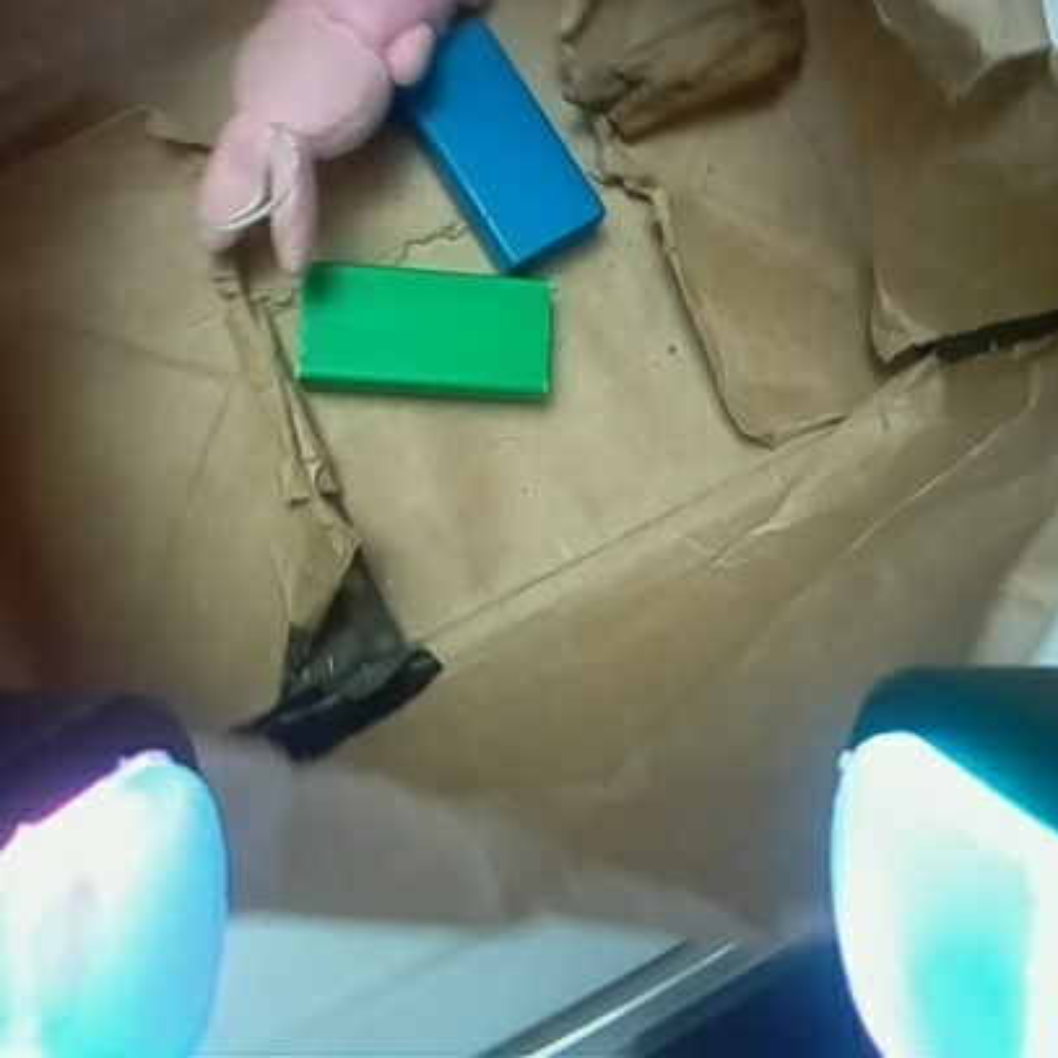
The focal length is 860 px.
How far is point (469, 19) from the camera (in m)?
0.228
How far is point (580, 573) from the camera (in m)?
0.217
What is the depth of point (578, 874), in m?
0.091
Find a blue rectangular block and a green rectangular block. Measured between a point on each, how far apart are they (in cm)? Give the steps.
Blue rectangular block: at (508, 167), depth ≈ 21.3 cm
Green rectangular block: at (399, 331), depth ≈ 20.8 cm
Offset in the image plane ≈ 4.9 cm
Depth offset = 21.3 − 20.8 = 0.5 cm
Straight-line distance = √(offset in the image plane² + depth offset²) = √(4.9² + 0.5²) = 4.9 cm
